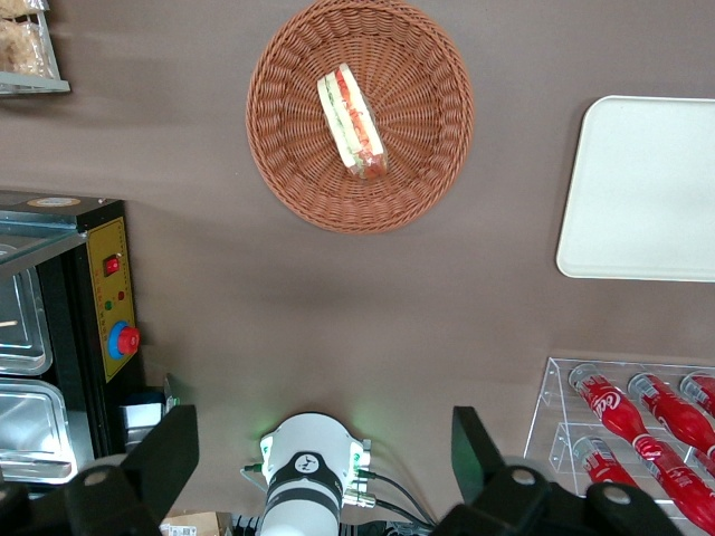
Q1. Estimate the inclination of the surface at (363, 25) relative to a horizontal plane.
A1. 60 degrees

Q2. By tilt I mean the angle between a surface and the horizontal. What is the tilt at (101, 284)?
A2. 88 degrees

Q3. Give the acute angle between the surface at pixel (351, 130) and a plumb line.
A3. 49 degrees

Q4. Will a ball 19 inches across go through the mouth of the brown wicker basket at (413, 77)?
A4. No

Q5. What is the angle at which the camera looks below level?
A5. 70 degrees

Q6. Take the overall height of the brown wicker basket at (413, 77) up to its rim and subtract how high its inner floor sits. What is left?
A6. 2 inches

